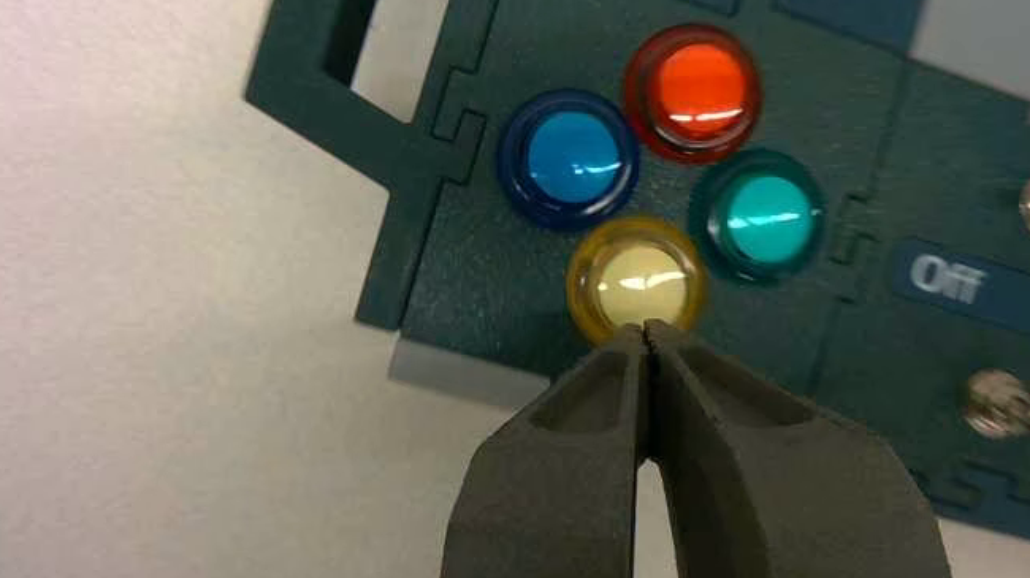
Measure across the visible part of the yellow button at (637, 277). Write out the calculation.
Physical span ≈ 3.2 cm
Edges: (567, 289), (704, 266)
Span in the image = sqrt((704 - 567)^2 + (289 - 266)^2) = 139 px
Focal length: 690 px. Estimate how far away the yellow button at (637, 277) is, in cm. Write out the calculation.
Distance = focal length * physical span / span in the image = 690 * 3.2 / 139 = 15.9 cm
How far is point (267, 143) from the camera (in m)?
0.16
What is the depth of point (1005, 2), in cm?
17.3
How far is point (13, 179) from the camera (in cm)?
15.1
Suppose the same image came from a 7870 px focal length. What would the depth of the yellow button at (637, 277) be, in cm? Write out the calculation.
Distance = focal length * physical span / span in the image = 7870 * 3.2 / 139 = 181.2 cm
